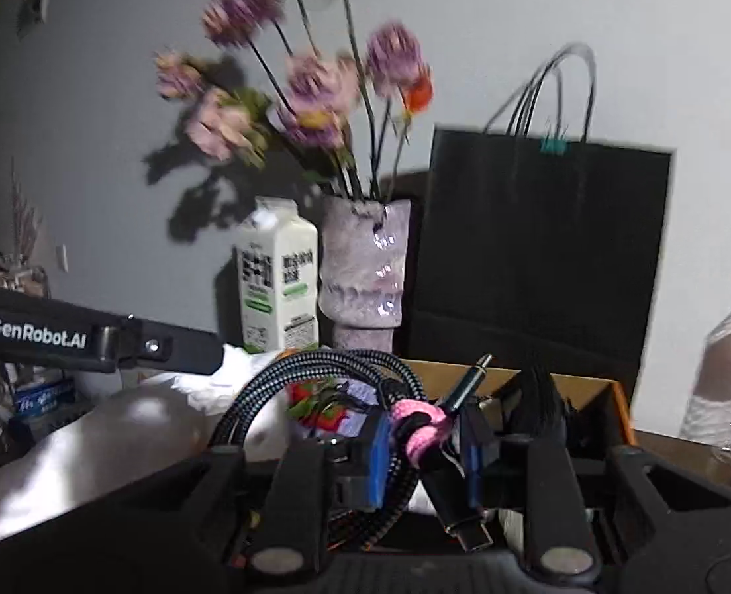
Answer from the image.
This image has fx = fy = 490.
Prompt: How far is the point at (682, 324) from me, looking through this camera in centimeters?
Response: roughly 46.2 centimeters

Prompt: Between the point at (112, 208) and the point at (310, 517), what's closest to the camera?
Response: the point at (310, 517)

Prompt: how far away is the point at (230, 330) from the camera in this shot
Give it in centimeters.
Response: roughly 91.6 centimeters

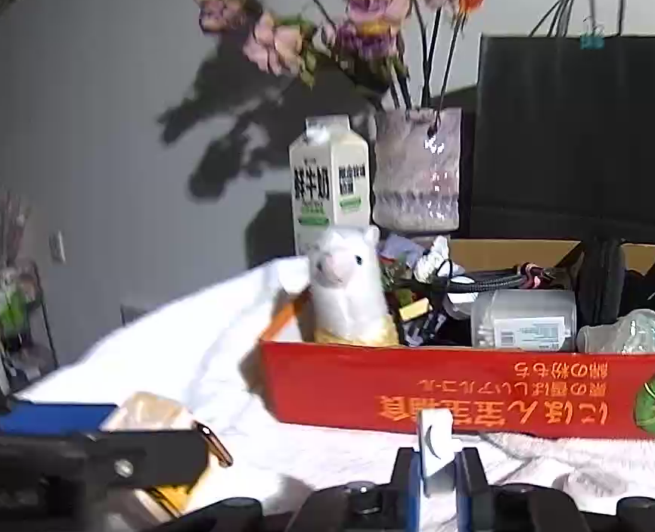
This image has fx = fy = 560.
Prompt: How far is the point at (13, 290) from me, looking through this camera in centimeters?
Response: roughly 153.2 centimeters

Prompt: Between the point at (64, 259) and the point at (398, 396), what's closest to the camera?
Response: the point at (398, 396)

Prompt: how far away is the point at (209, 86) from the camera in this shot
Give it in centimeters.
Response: roughly 100.8 centimeters

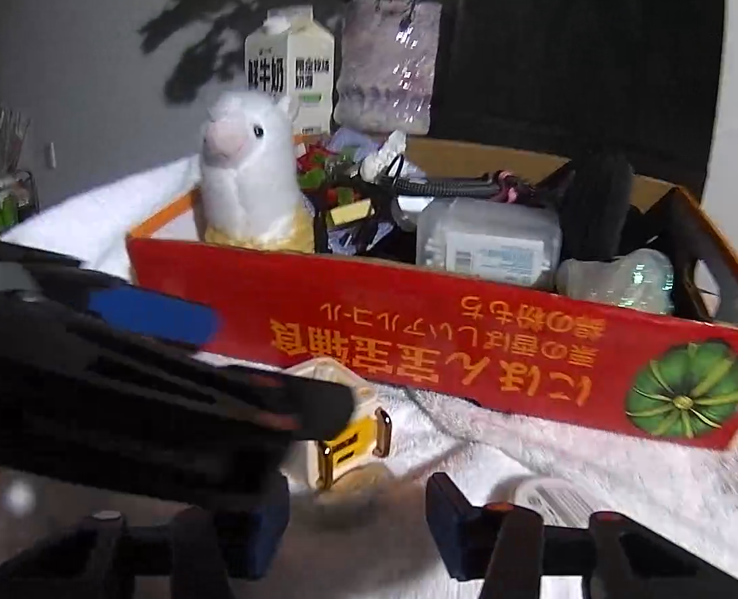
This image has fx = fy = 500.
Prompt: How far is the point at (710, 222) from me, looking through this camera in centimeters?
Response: roughly 26.1 centimeters

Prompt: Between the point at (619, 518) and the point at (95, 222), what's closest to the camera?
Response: the point at (619, 518)

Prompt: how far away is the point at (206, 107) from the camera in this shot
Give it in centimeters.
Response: roughly 81.2 centimeters

